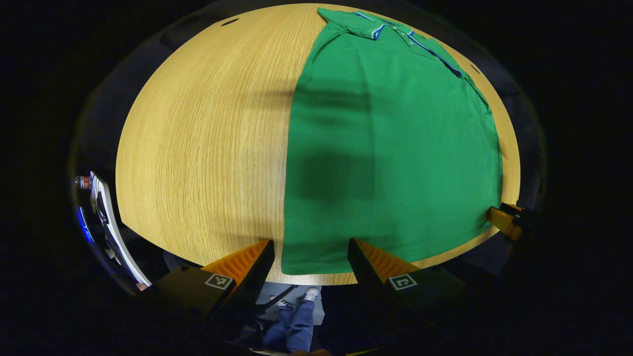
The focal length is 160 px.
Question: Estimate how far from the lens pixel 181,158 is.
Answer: about 5.0 inches

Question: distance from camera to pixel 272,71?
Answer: about 5.1 inches

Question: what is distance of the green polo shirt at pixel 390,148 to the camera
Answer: about 5.4 inches

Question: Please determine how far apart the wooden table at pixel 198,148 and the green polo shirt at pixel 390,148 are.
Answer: about 7.7 inches

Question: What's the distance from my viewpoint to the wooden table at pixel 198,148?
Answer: about 5.0 inches

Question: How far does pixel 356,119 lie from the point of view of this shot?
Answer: about 5.3 inches

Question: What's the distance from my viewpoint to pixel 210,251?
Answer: about 5.3 inches

